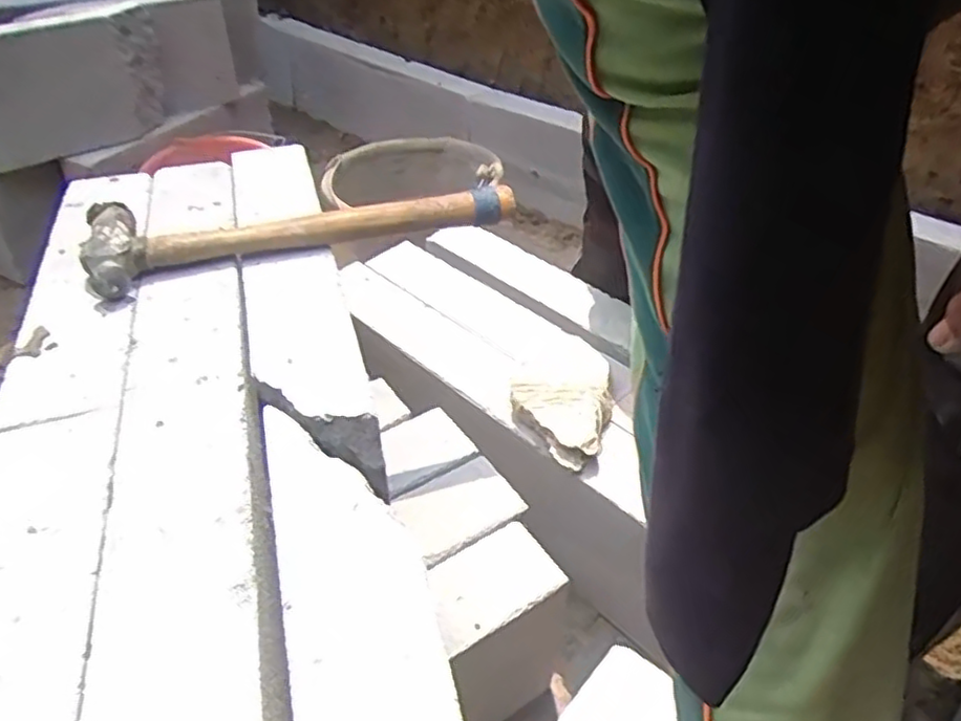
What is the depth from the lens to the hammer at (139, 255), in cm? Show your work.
Edge pixels: (79, 247), (498, 223)
True size parallel to the image plane ≈ 35.8 cm
Size in the image = √((498 - 79)² + (247 - 223)²) = 420 px
Focal length ≈ 710 px
Distance = focal length × true size / size in the image = 710 × 35.8 / 420 = 60.5 cm
